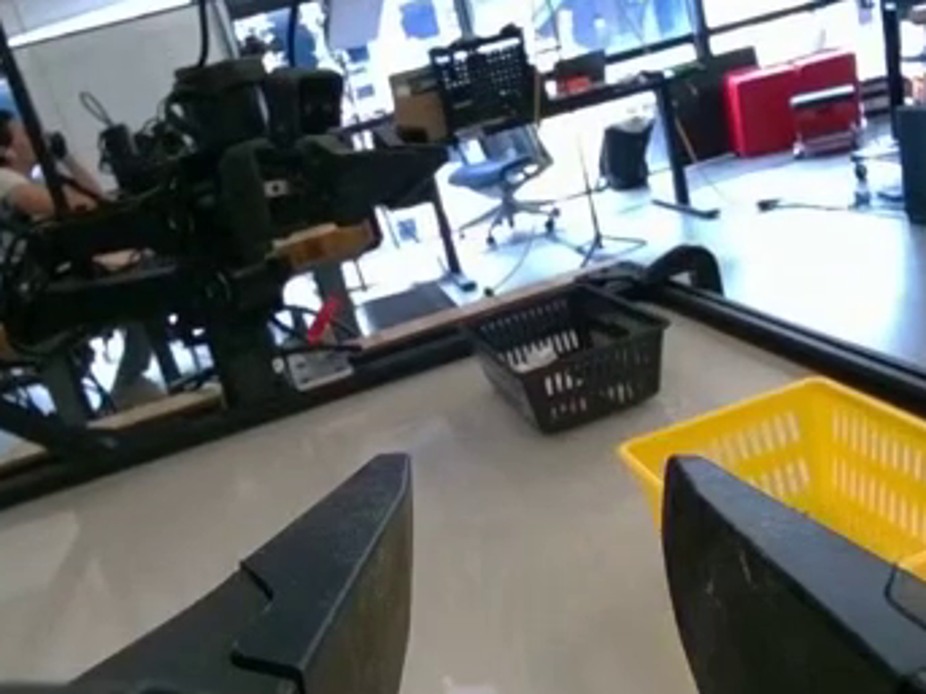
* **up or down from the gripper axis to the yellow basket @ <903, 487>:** down
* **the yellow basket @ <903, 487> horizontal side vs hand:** right
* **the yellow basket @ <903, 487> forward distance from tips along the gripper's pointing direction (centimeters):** 24.4
